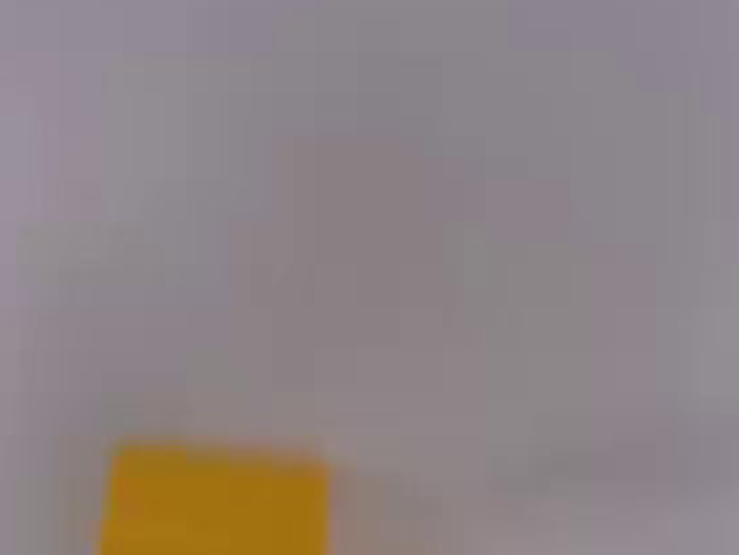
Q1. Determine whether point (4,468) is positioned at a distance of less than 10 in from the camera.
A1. yes

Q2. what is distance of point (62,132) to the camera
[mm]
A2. 147 mm

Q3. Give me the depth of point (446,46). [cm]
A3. 15.0 cm

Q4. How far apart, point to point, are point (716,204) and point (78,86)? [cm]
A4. 9.1 cm

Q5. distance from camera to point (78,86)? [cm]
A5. 14.7 cm

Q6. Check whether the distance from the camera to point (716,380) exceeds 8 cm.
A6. yes

